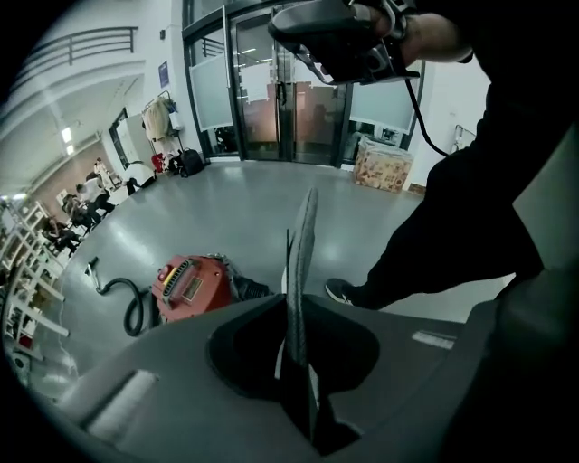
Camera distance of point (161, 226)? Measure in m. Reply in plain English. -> 1.07 m, roughly.
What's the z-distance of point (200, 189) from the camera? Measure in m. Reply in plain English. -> It's roughly 1.54 m from the lens.
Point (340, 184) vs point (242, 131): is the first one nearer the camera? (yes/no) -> Yes.
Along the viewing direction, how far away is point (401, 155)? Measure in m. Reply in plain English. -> Its depth is about 1.14 m.
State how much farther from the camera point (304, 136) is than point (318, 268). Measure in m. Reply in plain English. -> by 0.93 m
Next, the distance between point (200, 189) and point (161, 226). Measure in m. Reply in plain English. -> Around 0.69 m, point to point.
